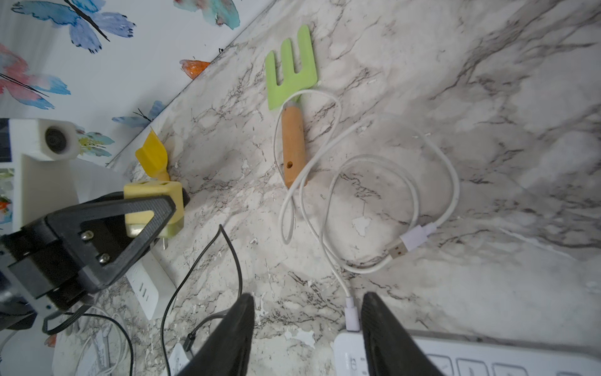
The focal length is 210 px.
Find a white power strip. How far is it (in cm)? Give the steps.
Pixel: (146, 289)
Endpoints: (136, 297), (167, 275)
Size in pixels = √((167 - 136)² + (297 - 275)²) = 38 px
Actual size ≈ 5.4 cm
Depth = focal length · actual size / size in pixels = 210 · 5.4 / 38 = 29.8 cm
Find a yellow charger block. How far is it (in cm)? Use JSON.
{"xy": [154, 189], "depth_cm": 16.6}
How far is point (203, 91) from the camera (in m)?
0.373
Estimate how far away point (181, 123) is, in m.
0.395
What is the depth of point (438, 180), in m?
0.156
